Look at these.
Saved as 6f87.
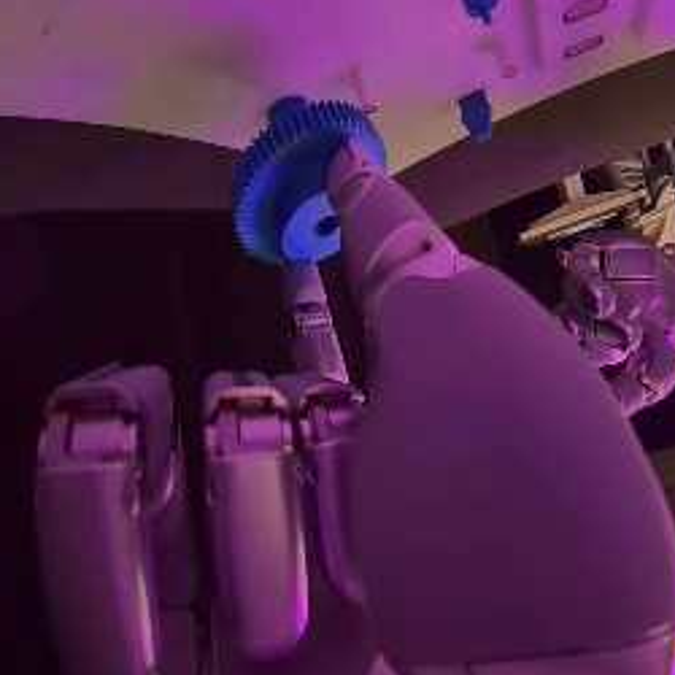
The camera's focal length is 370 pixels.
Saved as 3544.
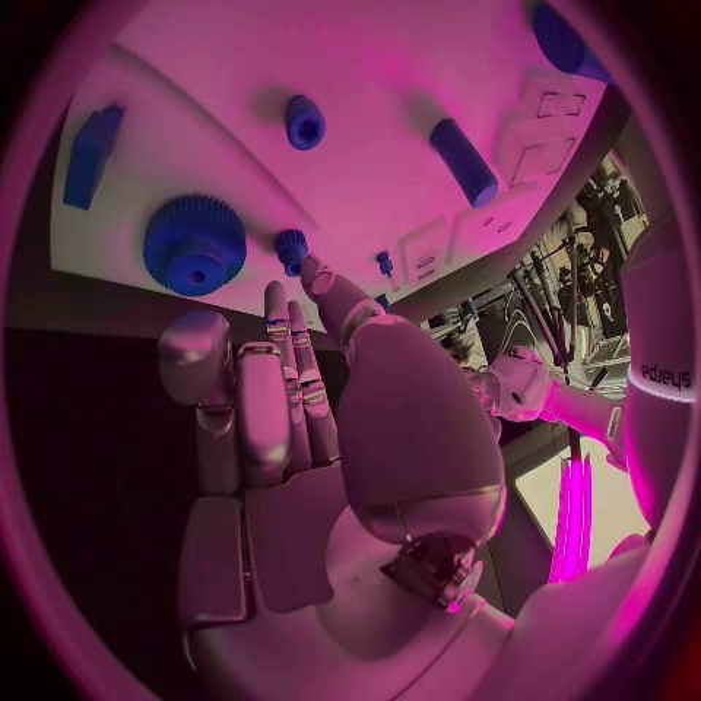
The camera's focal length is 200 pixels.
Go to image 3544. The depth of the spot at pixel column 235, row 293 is 15.6 cm.
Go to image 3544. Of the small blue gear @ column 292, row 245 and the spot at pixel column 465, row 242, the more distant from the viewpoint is the spot at pixel column 465, row 242.
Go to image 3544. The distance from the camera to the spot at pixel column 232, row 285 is 14.4 cm.
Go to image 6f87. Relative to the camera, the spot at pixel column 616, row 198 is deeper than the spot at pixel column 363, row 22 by 100.3 cm.
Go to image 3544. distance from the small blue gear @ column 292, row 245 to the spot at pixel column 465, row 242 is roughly 20.8 cm
